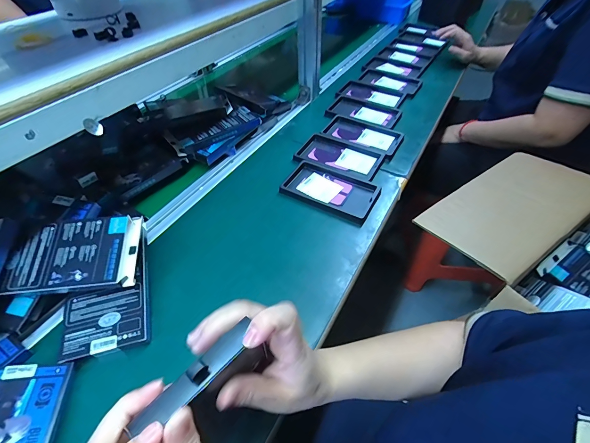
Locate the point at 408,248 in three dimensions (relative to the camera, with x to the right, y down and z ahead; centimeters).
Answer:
(40.0, 9.5, 109.3)

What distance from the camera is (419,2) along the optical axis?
1.44 m

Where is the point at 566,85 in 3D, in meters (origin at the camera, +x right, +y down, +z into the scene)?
(0.505, -0.254, 0.579)

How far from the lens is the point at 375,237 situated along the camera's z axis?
47.9 cm

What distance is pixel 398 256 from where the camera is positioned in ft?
3.70

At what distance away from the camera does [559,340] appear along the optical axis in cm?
22.4

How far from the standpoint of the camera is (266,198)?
1.776 ft

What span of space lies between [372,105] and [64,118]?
611mm

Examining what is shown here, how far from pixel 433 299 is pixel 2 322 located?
1.19m

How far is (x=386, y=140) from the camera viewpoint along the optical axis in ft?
2.10

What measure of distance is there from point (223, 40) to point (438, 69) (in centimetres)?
67.6

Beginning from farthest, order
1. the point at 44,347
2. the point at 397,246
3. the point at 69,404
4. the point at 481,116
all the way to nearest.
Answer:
the point at 397,246 → the point at 481,116 → the point at 44,347 → the point at 69,404

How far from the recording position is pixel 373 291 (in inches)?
47.49

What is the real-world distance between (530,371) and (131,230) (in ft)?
1.43

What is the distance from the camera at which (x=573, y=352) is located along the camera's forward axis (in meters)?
0.21

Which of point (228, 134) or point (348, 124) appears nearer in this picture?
point (228, 134)

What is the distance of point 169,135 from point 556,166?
0.73 m

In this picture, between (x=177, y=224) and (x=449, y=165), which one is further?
(x=449, y=165)

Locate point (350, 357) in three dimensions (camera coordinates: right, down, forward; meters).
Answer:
(0.057, 0.139, 0.318)

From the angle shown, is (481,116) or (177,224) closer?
(177,224)

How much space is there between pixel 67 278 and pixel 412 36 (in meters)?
1.25

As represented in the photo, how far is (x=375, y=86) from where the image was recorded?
0.82m

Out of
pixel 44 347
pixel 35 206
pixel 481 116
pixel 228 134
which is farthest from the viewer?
pixel 481 116
